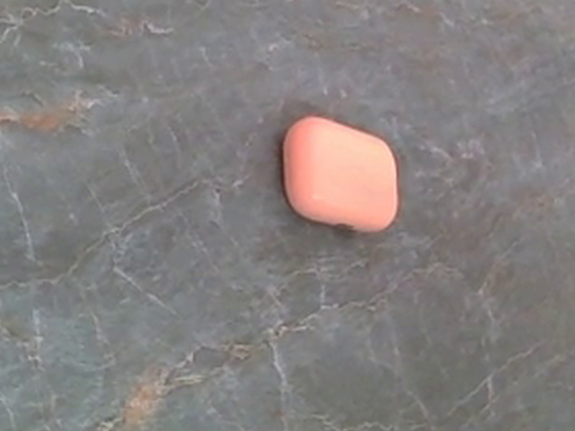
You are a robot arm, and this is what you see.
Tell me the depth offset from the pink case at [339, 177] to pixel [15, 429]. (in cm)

approximately -9.4 cm

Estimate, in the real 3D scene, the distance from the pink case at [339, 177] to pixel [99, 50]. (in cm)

approximately 11.0 cm

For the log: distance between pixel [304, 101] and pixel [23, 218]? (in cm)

approximately 14.8 cm

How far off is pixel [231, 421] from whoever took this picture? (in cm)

approximately 29.6 cm

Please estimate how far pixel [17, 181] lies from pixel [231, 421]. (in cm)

approximately 11.2 cm

